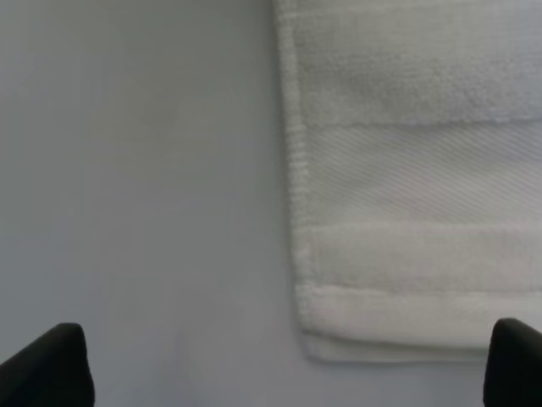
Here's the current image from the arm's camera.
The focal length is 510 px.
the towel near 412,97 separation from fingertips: 3 in
